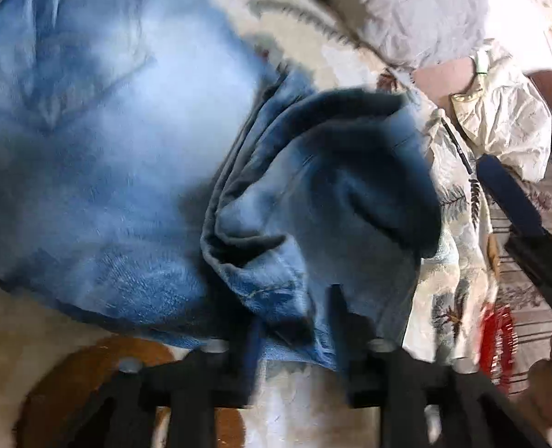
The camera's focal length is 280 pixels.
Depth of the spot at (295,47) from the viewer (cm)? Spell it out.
twenty-six centimetres

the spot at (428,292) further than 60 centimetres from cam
no

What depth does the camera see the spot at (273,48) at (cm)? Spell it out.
twenty-four centimetres

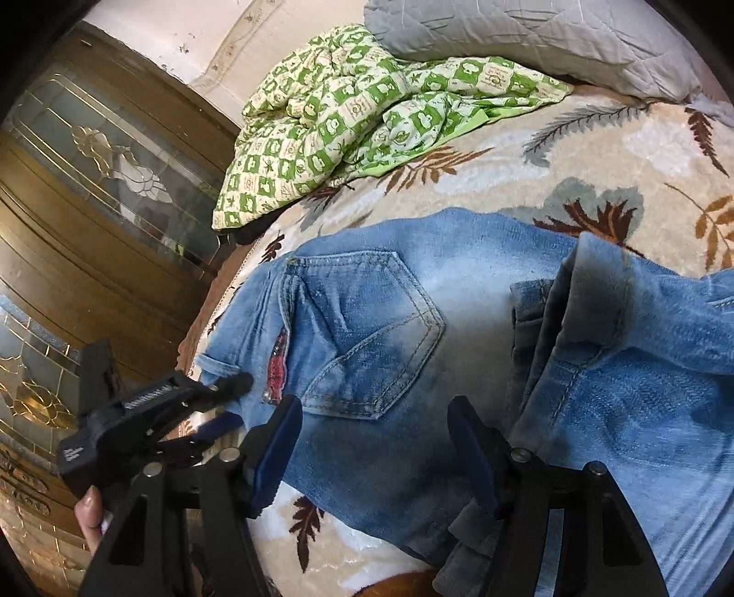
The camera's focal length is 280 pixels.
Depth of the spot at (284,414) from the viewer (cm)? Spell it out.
ten centimetres

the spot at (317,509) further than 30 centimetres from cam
no

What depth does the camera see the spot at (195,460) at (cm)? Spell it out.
twenty-one centimetres

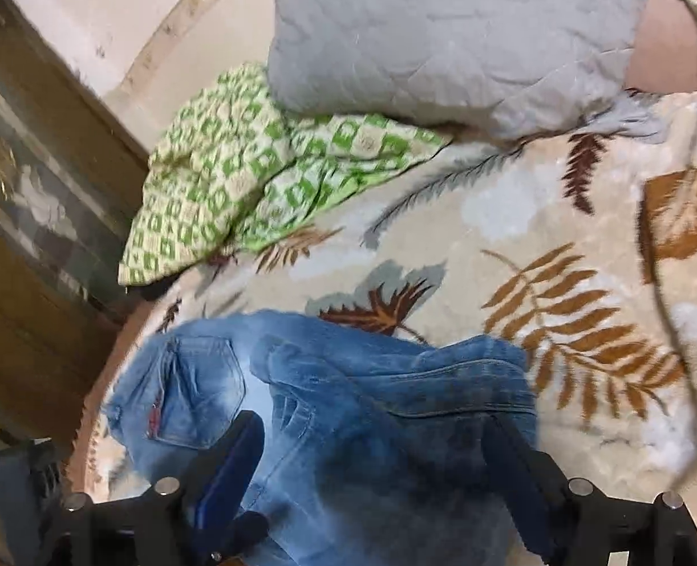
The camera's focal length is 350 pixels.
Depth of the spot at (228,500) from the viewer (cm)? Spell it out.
seven centimetres

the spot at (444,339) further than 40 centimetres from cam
no

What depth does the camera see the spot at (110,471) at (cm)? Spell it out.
thirty-seven centimetres

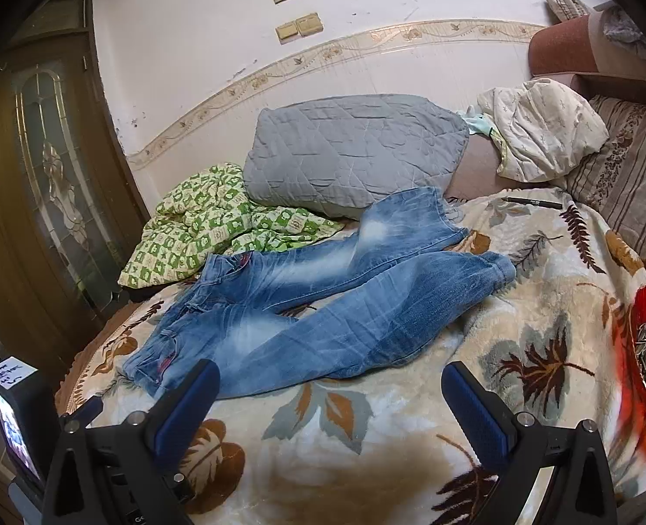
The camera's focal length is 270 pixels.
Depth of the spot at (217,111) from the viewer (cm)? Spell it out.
ninety-four centimetres

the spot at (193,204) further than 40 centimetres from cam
yes

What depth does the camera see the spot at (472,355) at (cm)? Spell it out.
twenty-two centimetres

